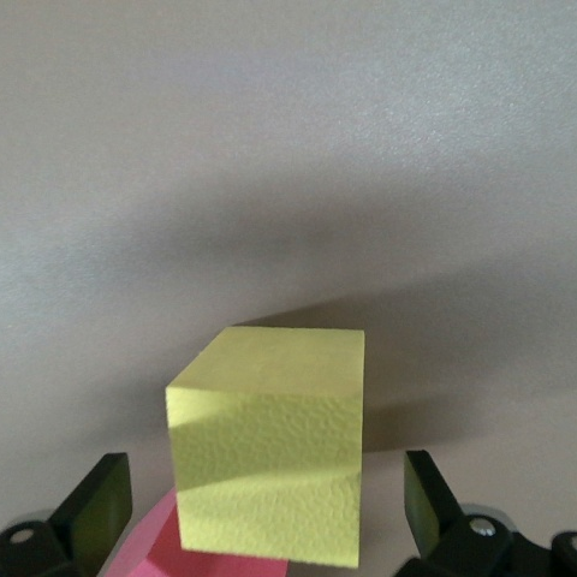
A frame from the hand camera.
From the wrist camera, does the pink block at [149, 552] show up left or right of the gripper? left
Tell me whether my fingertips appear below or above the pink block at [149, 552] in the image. above
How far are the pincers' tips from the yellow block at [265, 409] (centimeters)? 4.1 centimeters
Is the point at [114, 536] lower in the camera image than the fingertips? yes
